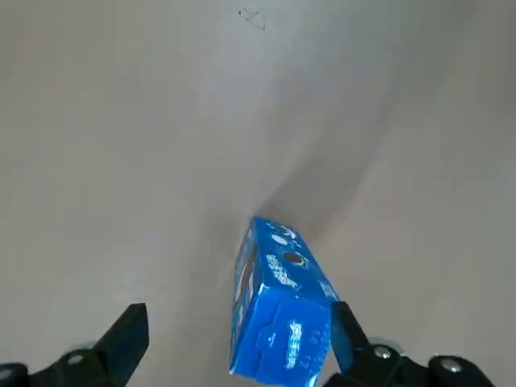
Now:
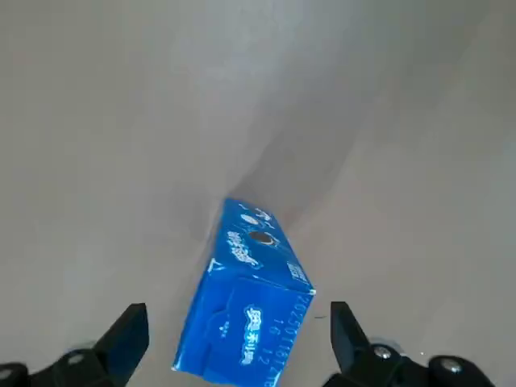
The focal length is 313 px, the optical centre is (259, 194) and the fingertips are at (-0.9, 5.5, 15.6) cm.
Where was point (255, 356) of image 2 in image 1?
[297, 361]
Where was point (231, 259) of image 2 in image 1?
[276, 282]
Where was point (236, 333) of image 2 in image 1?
[281, 342]
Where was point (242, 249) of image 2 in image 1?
[281, 272]
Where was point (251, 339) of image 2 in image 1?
[294, 347]
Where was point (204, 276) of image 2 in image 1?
[253, 296]
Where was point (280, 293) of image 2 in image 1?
[316, 309]
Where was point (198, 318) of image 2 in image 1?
[250, 331]
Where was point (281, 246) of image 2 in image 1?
[311, 265]
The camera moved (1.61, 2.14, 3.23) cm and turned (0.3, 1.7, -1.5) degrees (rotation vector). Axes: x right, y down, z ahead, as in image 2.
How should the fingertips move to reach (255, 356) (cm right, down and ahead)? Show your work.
In image 1: (297, 361)
Lens distortion: small
With the camera's turn undone = (297, 361) rotated by (-0.3, -1.7, 1.5) degrees = (283, 363)
Parallax in x = 283 - 255 = 28 px
Pixels from centre = 283 - 259 = 24 px
Depth = (focal length * move right - pixels from centre * move ahead) / parallax = (313 * 1.61 - 24 * 3.23) / 28 = (503.93 - 77.52) / 28 = 426.41 / 28 = 15.2 cm
Right of the camera = (x - centre x) * depth / focal length = (255 - 259) * 15.2 / 313 = -0.2 cm
Down from the camera = (y - centre y) * depth / focal length = (356 - 194) * 15.2 / 313 = 7.9 cm
From the fingertips = (right, down, depth) - fingertips = (-0.2, 7.9, 15.2) - (-0.9, 5.5, 15.6) = (0.7, 2.4, -0.4) cm
Is that point where the fingertips would close? no
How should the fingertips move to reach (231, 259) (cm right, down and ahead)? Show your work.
In image 1: (276, 282)
Lens distortion: small
With the camera's turn undone = (276, 282) rotated by (-0.3, -1.7, 1.5) degrees = (264, 284)
Parallax in x = 264 - 231 = 33 px
Pixels from centre = 264 - 259 = 5 px
Depth = (focal length * move right - pixels from centre * move ahead) / parallax = (313 * 1.61 - 5 * 3.23) / 33 = (503.93 - 16.15) / 33 = 487.78 / 33 = 14.8 cm
Right of the camera = (x - centre x) * depth / focal length = (231 - 259) * 14.8 / 313 = -1.3 cm
Down from the camera = (y - centre y) * depth / focal length = (259 - 194) * 14.8 / 313 = 3.1 cm
From the fingertips = (right, down, depth) - fingertips = (-1.3, 3.1, 14.8) - (-0.9, 5.5, 15.6) = (-0.4, -2.4, -0.8) cm
Is that point where the fingertips would close? no
